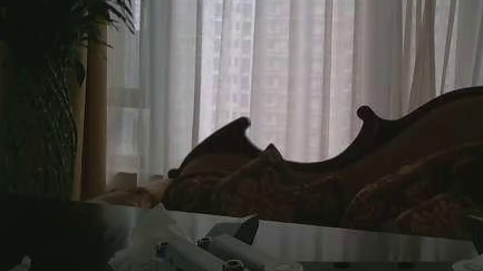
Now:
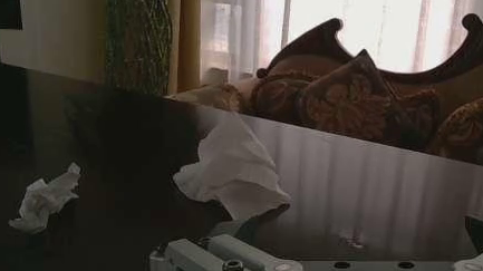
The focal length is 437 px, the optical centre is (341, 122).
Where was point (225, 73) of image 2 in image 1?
[134, 176]
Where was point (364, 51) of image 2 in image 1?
[271, 146]
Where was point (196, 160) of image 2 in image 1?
[125, 247]
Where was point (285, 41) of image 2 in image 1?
[195, 141]
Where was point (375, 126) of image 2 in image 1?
[286, 214]
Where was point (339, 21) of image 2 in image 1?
[247, 120]
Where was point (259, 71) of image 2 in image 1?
[170, 172]
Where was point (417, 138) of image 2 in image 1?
[327, 222]
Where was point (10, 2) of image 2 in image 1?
out of view
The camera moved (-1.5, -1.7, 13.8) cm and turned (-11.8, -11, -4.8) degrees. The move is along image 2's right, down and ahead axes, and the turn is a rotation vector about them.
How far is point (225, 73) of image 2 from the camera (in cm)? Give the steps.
Same point in image 1: (134, 176)
Lens distortion: small
With the camera's turn undone = (134, 176) rotated by (11.8, 11, 4.8) degrees = (230, 72)
Disparity in x = 230 − 225 = 5 px, too small to triangulate
Depth ≈ 277.7 cm
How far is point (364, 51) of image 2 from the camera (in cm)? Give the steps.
Same point in image 1: (271, 146)
Lens distortion: small
With the camera's turn undone = (271, 146) rotated by (11.8, 11, 4.8) degrees = (357, 53)
Disparity in x = 357 − 364 = -7 px, too small to triangulate
Depth ≈ 155.1 cm
